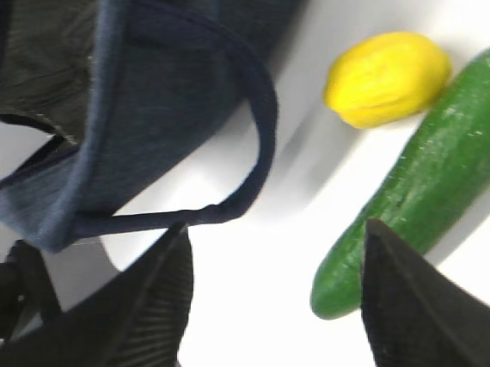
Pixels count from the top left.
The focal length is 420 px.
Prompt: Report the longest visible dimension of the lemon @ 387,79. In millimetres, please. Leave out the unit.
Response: 66

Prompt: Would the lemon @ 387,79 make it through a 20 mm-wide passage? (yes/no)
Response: no

